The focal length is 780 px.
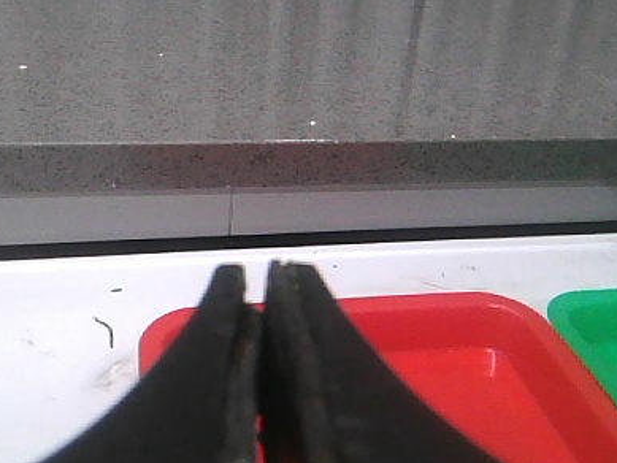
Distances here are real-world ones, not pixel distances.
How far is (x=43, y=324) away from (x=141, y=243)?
0.11 metres

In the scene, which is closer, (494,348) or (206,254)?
(494,348)

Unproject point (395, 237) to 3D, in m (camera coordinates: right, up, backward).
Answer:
(0.073, -0.004, -0.662)

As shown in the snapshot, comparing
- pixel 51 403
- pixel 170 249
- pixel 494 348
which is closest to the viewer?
pixel 51 403

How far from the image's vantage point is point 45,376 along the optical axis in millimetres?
483

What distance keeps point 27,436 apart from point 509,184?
41.5cm

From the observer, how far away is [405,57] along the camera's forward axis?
790 millimetres

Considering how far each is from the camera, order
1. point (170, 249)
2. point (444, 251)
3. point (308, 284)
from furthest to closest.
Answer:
point (444, 251), point (170, 249), point (308, 284)

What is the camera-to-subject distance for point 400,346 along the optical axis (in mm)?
532

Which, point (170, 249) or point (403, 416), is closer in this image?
point (403, 416)

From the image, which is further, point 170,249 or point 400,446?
point 170,249

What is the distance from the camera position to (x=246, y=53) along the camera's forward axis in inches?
29.69

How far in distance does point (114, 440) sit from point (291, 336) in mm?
31

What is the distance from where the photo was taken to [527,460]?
1.513 feet

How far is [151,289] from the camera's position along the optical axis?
570mm

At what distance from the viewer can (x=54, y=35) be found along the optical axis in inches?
29.42

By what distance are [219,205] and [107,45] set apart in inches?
9.60

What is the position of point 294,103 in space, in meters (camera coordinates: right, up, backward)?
(-0.012, 0.108, -0.651)

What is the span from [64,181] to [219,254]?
134 millimetres

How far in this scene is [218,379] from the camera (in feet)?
0.28

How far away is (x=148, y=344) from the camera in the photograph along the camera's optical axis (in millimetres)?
468

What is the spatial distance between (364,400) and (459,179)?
56.8cm

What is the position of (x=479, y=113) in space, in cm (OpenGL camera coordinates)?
(14.7, 10.2, -67.2)
